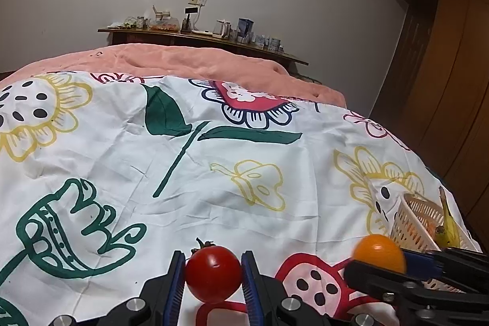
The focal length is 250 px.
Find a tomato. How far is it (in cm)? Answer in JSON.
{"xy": [212, 274], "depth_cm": 11.1}
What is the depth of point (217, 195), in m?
0.221
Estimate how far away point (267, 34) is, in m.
2.181
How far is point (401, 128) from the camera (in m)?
1.696
